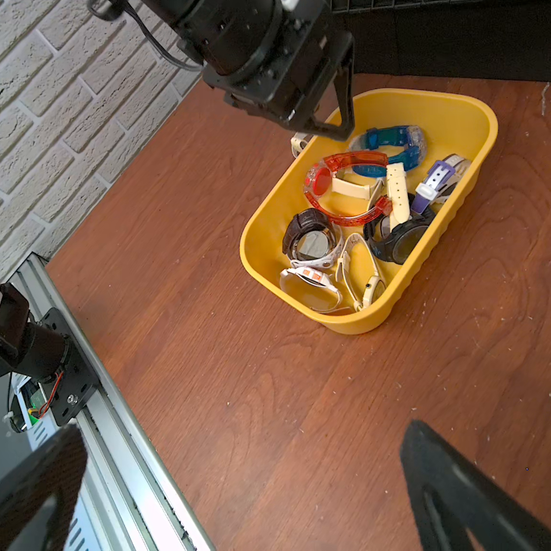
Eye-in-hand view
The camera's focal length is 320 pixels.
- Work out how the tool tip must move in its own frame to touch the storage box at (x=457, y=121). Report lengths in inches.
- 7.9 inches right, 2.4 inches up and 10.9 inches forward to get there.
